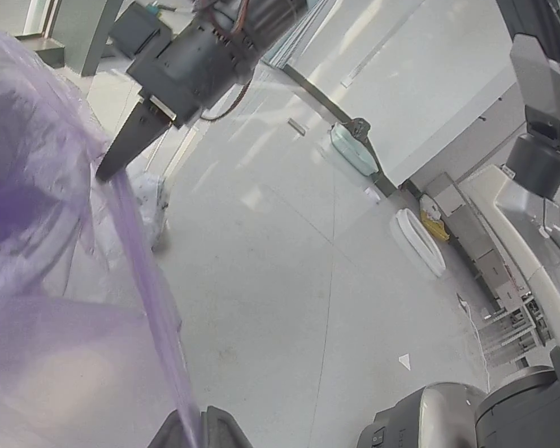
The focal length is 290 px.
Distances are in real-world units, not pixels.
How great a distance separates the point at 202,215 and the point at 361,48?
2952 millimetres

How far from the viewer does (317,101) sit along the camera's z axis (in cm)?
307.1

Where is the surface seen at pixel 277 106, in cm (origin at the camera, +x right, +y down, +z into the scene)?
(0.9, -67.8, 169.7)

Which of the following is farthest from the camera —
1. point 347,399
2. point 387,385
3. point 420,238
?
point 420,238

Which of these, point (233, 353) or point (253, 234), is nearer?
point (233, 353)

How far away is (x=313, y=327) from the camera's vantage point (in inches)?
24.46

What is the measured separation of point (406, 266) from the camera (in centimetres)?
149.5

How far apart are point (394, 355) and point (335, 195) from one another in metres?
0.70

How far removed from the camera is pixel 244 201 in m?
0.74

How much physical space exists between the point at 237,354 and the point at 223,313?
7.1cm

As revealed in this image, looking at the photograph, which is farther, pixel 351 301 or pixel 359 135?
pixel 359 135

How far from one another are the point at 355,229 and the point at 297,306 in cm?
68.4

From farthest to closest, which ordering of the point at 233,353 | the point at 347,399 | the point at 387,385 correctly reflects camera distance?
the point at 387,385, the point at 347,399, the point at 233,353

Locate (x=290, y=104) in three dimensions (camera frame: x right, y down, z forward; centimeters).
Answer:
(9.2, -79.0, 195.9)

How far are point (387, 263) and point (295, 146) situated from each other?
648 mm

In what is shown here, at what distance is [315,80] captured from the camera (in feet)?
9.87

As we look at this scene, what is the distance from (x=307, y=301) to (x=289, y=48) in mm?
2572

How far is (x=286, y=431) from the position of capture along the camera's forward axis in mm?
402

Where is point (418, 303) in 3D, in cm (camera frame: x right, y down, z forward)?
(63.6, 33.3, 129.8)

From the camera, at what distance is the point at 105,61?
0.75m

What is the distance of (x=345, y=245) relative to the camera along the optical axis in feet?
3.43

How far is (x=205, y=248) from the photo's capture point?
0.53m
